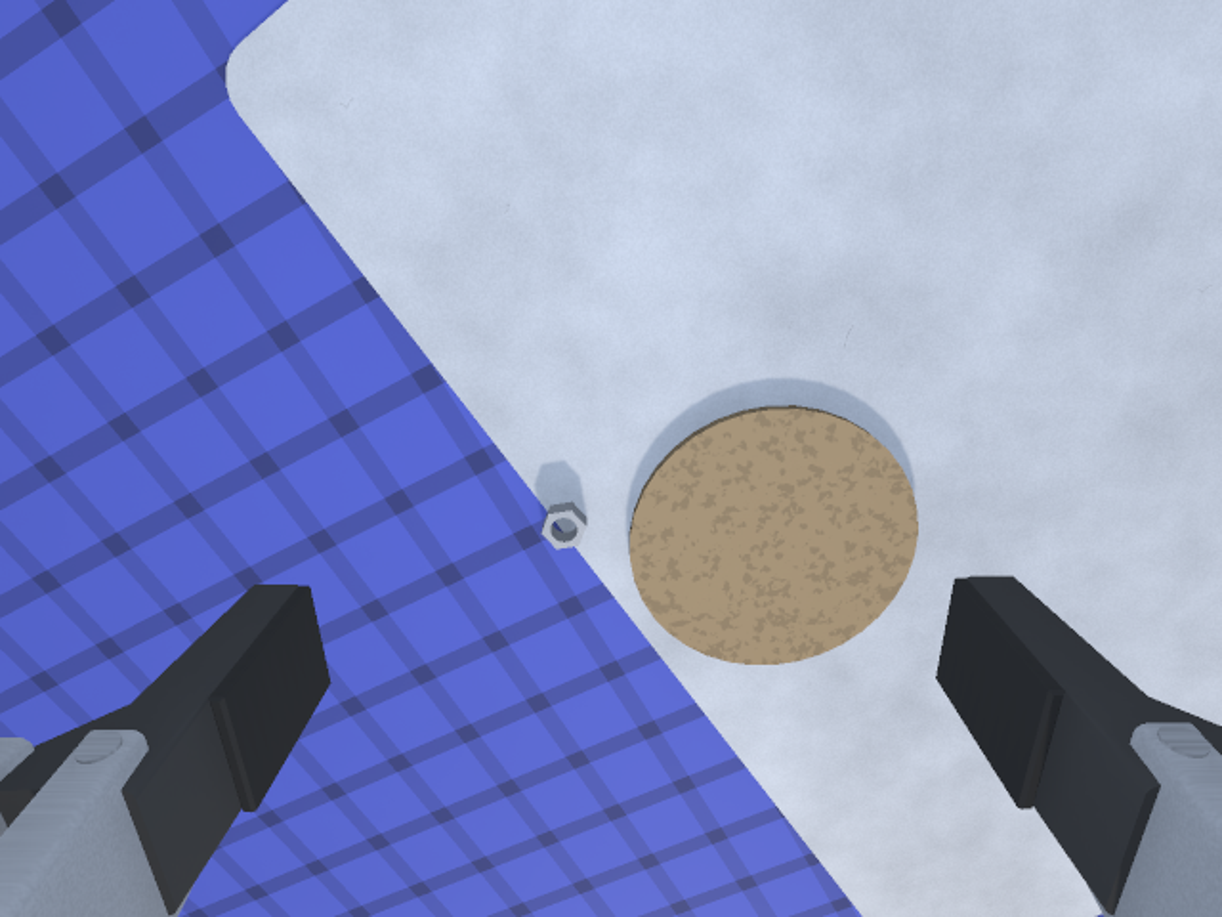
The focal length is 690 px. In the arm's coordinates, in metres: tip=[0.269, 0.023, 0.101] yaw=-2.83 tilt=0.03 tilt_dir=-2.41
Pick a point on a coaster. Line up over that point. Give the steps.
Coaster: pixel (772, 535)
Going straight down, the gripper lands at: (618, 435)
Error right in the image: about 0.050 m
Error up in the image: about -0.035 m
Image right, in the arm's axes = (cos(yaw), sin(yaw)) = (cos(-2.83), sin(-2.83)) = (-0.952, -0.307)
Image up, in the arm's axes = (-sin(yaw), cos(yaw)) = (0.307, -0.952)
Move = error right * image right + error up * image up = 0.050 * (-0.952, -0.307) + (-0.035) * (0.307, -0.952) = (-0.058, 0.018) m
New position = tip + move = (0.269, 0.023) + (-0.058, 0.018) = (0.211, 0.041) m
Distance to move = sqrt((-0.058)^2 + 0.018^2) = 0.061 m
Lined up to begin with (within 0.02 m)? 0.061 >= 0.02, so no
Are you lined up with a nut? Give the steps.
Nut: pixel (564, 537)
Going straight down, the gripper lands at: (618, 435)
Error right in the image: about -0.019 m
Error up in the image: about -0.034 m
Image right, in the arm's axes = (cos(yaw), sin(yaw)) = (cos(-2.83), sin(-2.83)) = (-0.952, -0.307)
Image up, in the arm's axes = (-sin(yaw), cos(yaw)) = (0.307, -0.952)
Move = error right * image right + error up * image up = -0.019 * (-0.952, -0.307) + (-0.034) * (0.307, -0.952) = (0.008, 0.038) m
New position = tip + move = (0.269, 0.023) + (0.008, 0.038) = (0.277, 0.061) m
Distance to move = sqrt(0.008^2 + 0.038^2) = 0.039 m
Lined up (within 0.02 m)? 0.039 >= 0.02, so no
